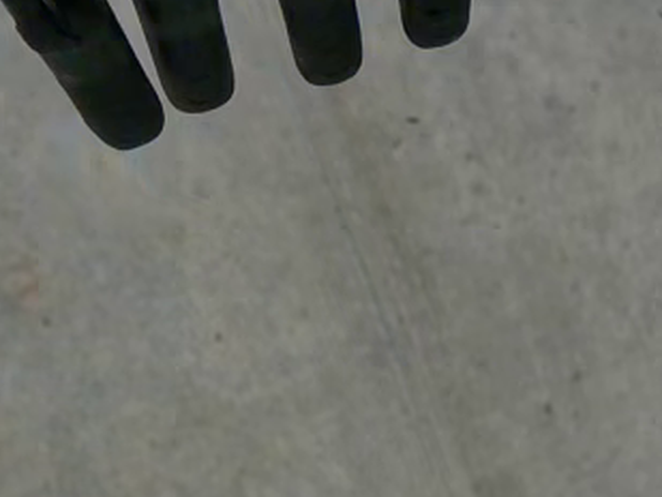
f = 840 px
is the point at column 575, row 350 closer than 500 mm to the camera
No

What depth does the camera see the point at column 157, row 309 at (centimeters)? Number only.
65.7

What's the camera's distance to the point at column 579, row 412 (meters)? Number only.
0.710

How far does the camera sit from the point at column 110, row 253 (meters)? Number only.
0.656

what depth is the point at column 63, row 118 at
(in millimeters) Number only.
659

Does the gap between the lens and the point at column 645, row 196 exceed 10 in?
Yes

